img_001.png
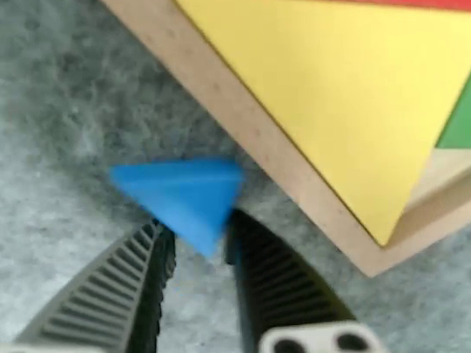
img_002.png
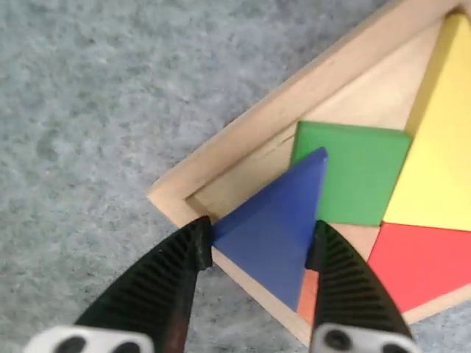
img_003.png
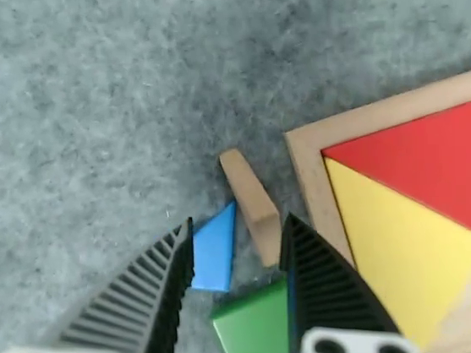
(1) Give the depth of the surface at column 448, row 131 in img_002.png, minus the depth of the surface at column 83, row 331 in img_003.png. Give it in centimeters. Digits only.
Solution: 3.9
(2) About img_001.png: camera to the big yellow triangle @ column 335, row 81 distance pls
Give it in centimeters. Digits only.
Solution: 10.3
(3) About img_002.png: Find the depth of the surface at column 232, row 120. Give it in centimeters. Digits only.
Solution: 12.5
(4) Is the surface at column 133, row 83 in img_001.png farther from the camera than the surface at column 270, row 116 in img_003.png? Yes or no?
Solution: no
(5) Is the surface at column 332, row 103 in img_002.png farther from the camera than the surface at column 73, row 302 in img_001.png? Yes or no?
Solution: yes
